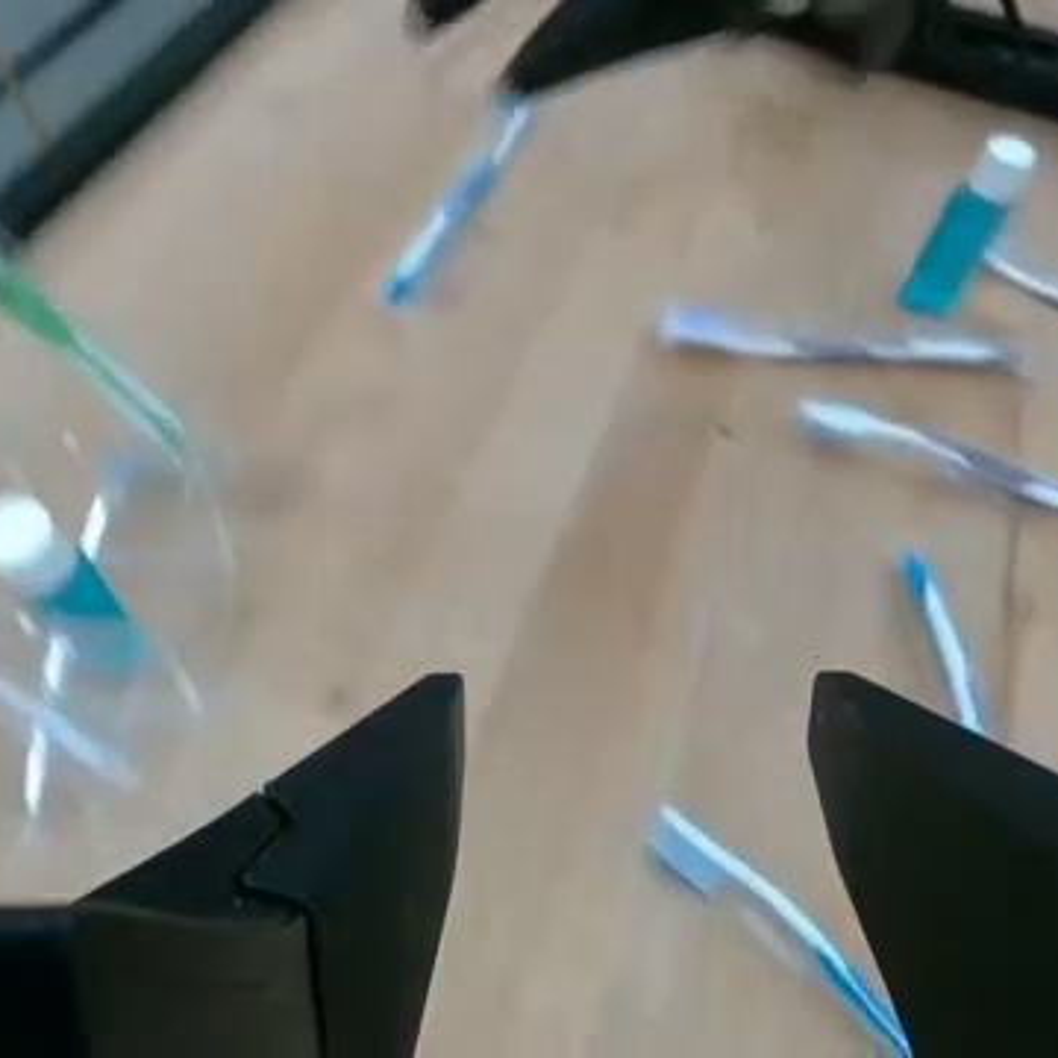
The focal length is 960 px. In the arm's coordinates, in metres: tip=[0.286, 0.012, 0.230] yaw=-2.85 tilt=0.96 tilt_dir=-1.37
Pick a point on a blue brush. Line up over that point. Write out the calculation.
Blue brush: at (692, 853)
Spot straight below the gripper: (484, 1015)
Gap right in the picture ~ 0.071 m
Gap up in the picture ~ 0.052 m
Picture right, in the arm's axes = (cos(yaw), sin(yaw)) = (cos(-2.85), sin(-2.85)) = (-0.958, -0.287)
Picture up, in the arm's axes = (-sin(yaw), cos(yaw)) = (0.287, -0.958)
Move = gap right * picture right + gap up * picture up = 0.071 * (-0.958, -0.287) + 0.052 * (0.287, -0.958) = (-0.053, -0.070) m
New position = tip + move = (0.286, 0.012) + (-0.053, -0.070) = (0.233, -0.058) m
Distance to move = sqrt((-0.053)**2 + (-0.070)**2) = 0.088 m
Already lined up (within 0.02 m)? 0.088 >= 0.02, so no
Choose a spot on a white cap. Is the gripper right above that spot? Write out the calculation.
White cap: at (24, 553)
Spot straight below the gripper: (484, 1015)
Gap right in the picture ~ -0.141 m
Gap up in the picture ~ 0.101 m
Picture right, in the arm's axes = (cos(yaw), sin(yaw)) = (cos(-2.85), sin(-2.85)) = (-0.958, -0.287)
Picture up, in the arm's axes = (-sin(yaw), cos(yaw)) = (0.287, -0.958)
Move = gap right * picture right + gap up * picture up = -0.141 * (-0.958, -0.287) + 0.101 * (0.287, -0.958) = (0.164, -0.056) m
New position = tip + move = (0.286, 0.012) + (0.164, -0.056) = (0.450, -0.044) m
Distance to move = sqrt(0.164**2 + (-0.056)**2) = 0.173 m
Lined up (within 0.02 m)? 0.173 >= 0.02, so no
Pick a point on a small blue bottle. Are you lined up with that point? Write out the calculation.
Small blue bottle: at (980, 204)
Spot straight below the gripper: (484, 1015)
Gap right in the picture ~ 0.212 m
Gap up in the picture ~ 0.334 m
Picture right, in the arm's axes = (cos(yaw), sin(yaw)) = (cos(-2.85), sin(-2.85)) = (-0.958, -0.287)
Picture up, in the arm's axes = (-sin(yaw), cos(yaw)) = (0.287, -0.958)
Move = gap right * picture right + gap up * picture up = 0.212 * (-0.958, -0.287) + 0.334 * (0.287, -0.958) = (-0.107, -0.381) m
New position = tip + move = (0.286, 0.012) + (-0.107, -0.381) = (0.179, -0.369) m
Distance to move = sqrt((-0.107)**2 + (-0.381)**2) = 0.396 m
Lined up (within 0.02 m)? 0.396 >= 0.02, so no
